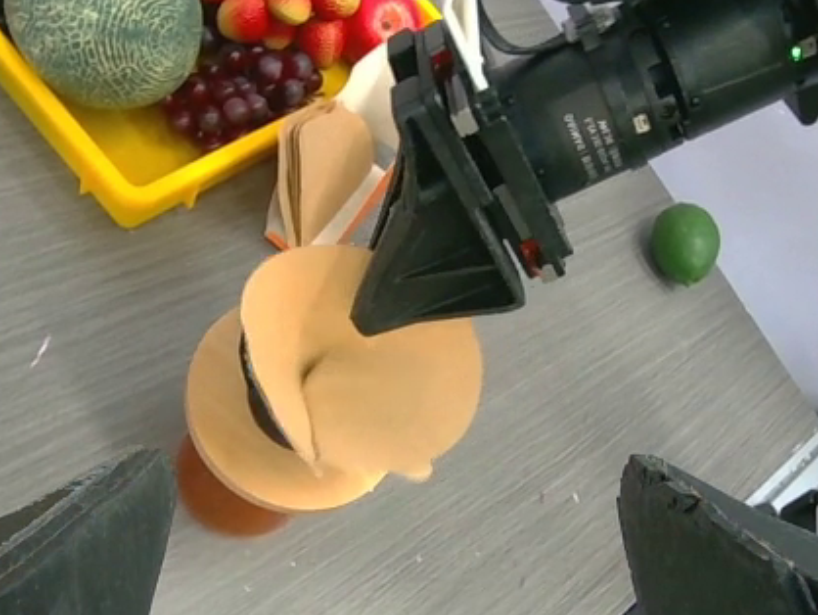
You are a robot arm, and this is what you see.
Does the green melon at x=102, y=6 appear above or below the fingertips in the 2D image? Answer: above
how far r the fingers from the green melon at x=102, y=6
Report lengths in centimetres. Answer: ~42.3 cm
